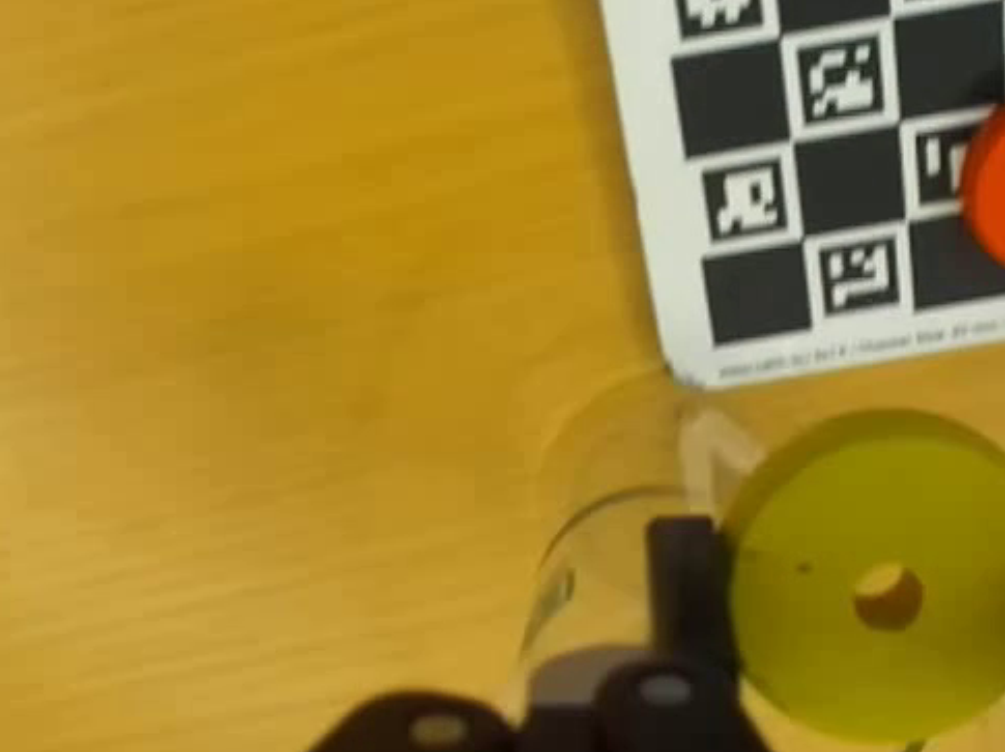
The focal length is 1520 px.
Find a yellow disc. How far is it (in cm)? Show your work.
Pixel: (900, 498)
Edges: (876, 408), (910, 746)
Apparent span = √((910 − 876)² + (746 − 408)²) = 340 px
Real span ≈ 3.8 cm
Depth = focal length × real span / apparent span = 1520 × 3.8 / 340 = 17.0 cm
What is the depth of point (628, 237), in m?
0.29
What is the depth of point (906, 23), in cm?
27.0
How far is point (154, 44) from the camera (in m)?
0.27
